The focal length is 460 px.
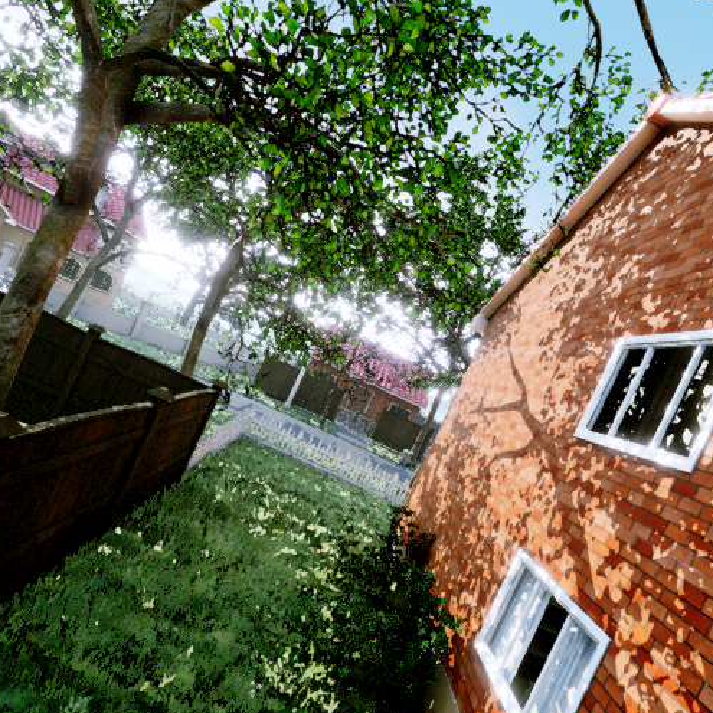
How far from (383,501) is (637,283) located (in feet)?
43.2

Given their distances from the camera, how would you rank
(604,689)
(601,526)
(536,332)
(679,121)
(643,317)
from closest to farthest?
1. (604,689)
2. (601,526)
3. (643,317)
4. (679,121)
5. (536,332)

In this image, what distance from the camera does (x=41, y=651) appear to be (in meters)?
4.60

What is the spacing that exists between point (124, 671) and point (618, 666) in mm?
4775

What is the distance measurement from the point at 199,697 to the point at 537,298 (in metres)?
8.71

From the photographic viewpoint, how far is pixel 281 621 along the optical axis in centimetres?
669

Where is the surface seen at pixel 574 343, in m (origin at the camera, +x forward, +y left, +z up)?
(7.04, -3.39, 0.17)

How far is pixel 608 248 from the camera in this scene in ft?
24.4

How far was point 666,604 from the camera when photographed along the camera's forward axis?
11.2 feet

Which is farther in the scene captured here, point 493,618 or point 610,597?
point 493,618

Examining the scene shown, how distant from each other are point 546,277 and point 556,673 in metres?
7.44

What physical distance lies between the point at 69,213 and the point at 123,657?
5.79 meters

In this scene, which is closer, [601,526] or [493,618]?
[601,526]

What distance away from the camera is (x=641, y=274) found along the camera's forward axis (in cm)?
609

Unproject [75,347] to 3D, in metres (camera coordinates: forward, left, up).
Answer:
(10.24, 6.00, 0.13)

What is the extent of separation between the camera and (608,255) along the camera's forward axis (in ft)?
24.0

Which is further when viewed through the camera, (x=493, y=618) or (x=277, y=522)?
(x=277, y=522)

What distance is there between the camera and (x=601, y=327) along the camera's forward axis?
6458mm

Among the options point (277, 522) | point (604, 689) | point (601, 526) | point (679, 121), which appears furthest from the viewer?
point (277, 522)

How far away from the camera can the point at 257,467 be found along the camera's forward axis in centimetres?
1393

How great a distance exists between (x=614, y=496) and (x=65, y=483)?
5989 mm

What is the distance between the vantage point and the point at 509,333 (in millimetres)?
10290

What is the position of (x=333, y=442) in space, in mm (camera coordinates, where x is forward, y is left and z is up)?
(25892, 1244, -4998)
